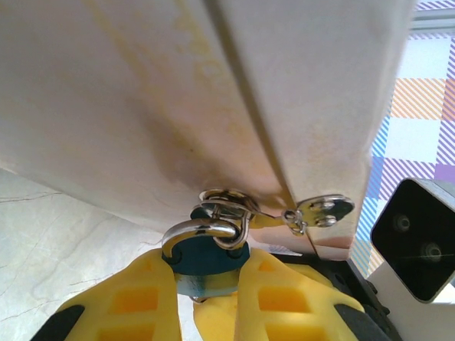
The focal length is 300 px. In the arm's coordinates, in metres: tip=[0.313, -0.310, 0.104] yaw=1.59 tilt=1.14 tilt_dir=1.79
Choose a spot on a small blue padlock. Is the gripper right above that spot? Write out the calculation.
Small blue padlock: at (208, 257)
Spot straight below the gripper: (31, 219)
Gap right in the image ~ -0.005 m (measured parallel to the ground, though from here the point appears right of the landing spot)
Gap up in the image ~ 0.009 m (measured parallel to the ground, though from here the point appears below the landing spot)
Image right, in the arm's axes = (cos(yaw), sin(yaw)) = (cos(1.59), sin(1.59)) = (-0.019, 1.000)
Image up, in the arm's axes = (-sin(yaw), cos(yaw)) = (-1.000, -0.019)
Move = gap right * image right + gap up * image up = -0.005 * (-0.019, 1.000) + 0.009 * (-1.000, -0.019) = (-0.009, -0.005) m
Goal = tip + move = (0.313, -0.310) + (-0.009, -0.005) = (0.304, -0.315) m
Distance to move = sqrt((-0.009)**2 + (-0.005)**2) = 0.010 m
Lined up (within 0.02 m)? 0.010 < 0.02, so yes
